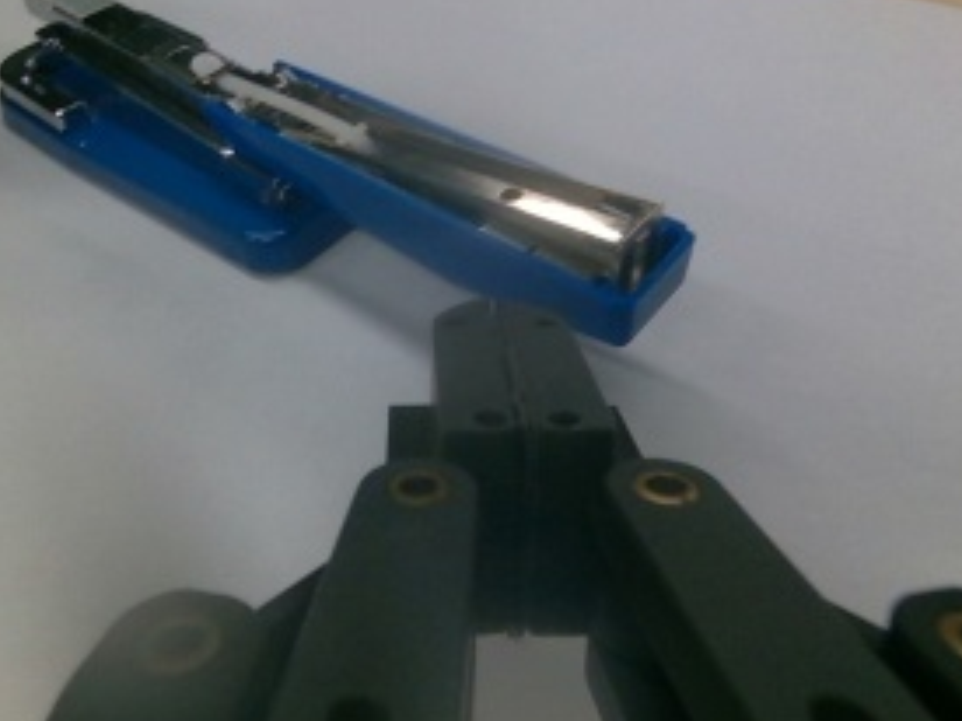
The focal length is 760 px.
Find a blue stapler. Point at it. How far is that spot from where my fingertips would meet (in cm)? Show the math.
Where the fingertips would meet: pixel (485, 361), depth ≈ 11.2 cm
Blue stapler: pixel (264, 155), depth ≈ 17.5 cm
Forward = object depth - fingertip depth = 17.5 - 11.2 = 6.3 cm
Right of the fingertips ≈ -4.6 cm
Down from the fingertips ≈ -4.4 cm
Total distance = √(forward² + right² + down²) = √(6.3² + (-4.6)² + (-4.4)²) = 9.0 cm
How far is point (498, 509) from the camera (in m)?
0.072
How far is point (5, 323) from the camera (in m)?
0.177
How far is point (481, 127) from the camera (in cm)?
22.0
